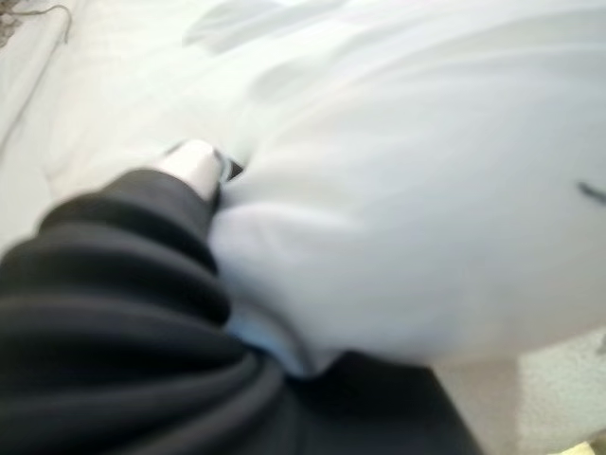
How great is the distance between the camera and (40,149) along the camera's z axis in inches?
11.98

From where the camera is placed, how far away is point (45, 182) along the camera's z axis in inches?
10.83

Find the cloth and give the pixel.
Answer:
(407, 218)
